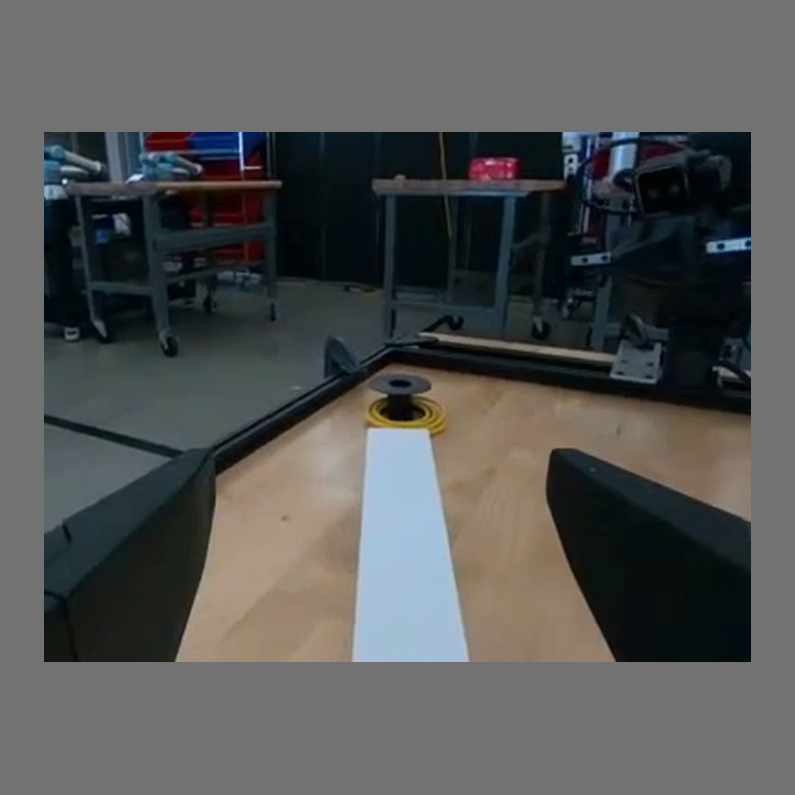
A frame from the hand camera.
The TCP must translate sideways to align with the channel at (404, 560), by 2.2 cm to the right.
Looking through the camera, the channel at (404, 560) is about 28.6 cm away.
